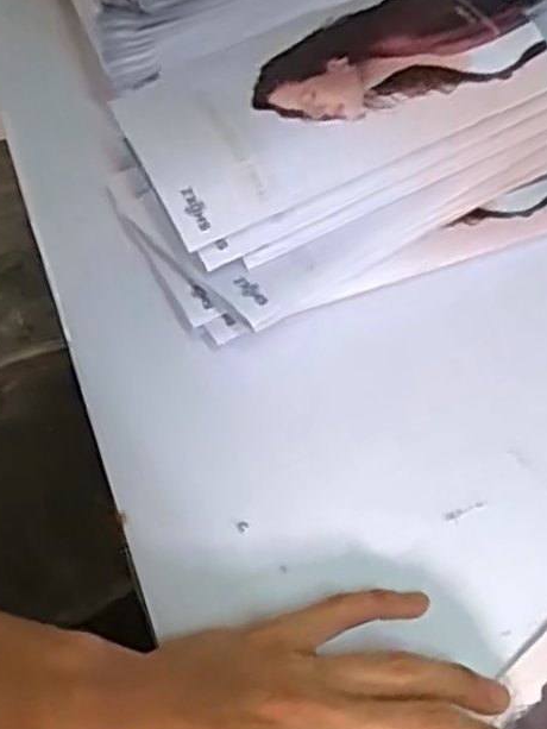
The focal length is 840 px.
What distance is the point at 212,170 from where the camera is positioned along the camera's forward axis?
364 mm

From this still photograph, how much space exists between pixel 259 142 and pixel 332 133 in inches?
1.18

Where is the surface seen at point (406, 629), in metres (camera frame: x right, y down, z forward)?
(0.054, 0.108, 0.327)

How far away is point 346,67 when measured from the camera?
37.5 centimetres

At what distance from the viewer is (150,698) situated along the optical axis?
287 millimetres

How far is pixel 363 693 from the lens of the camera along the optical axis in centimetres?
28.6

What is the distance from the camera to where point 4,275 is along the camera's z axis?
1486 millimetres

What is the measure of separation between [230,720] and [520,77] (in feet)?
0.93

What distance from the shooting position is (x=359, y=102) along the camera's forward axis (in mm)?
366

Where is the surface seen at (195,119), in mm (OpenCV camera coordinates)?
(-32, -104, 387)

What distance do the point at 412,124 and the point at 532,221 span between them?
8.5 cm

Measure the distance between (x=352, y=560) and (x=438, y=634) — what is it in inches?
1.81

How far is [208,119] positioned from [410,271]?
0.362 ft

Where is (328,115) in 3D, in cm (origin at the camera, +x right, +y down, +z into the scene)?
(2.4, -10.1, 36.5)

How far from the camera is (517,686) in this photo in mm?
311

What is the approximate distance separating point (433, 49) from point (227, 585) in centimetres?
24.2

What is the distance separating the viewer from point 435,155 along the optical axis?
1.200 ft

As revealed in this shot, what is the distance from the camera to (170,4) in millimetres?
394
